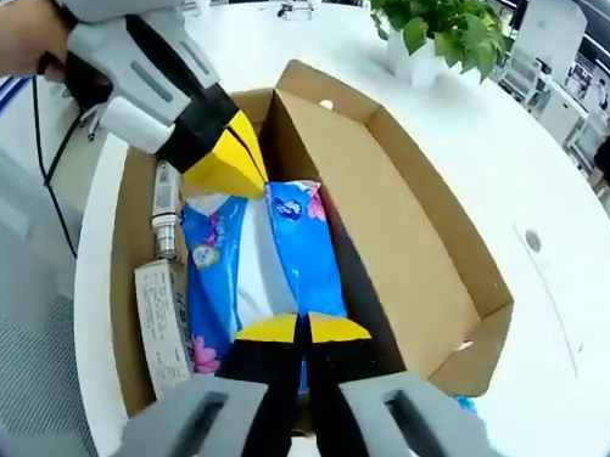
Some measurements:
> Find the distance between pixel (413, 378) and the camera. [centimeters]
5.8 cm
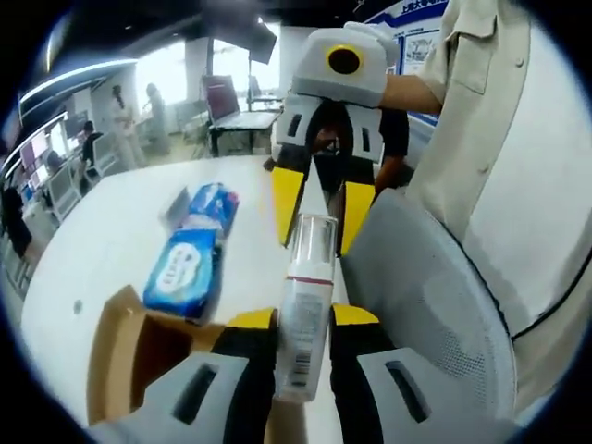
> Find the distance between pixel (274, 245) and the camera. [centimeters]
37.7 cm
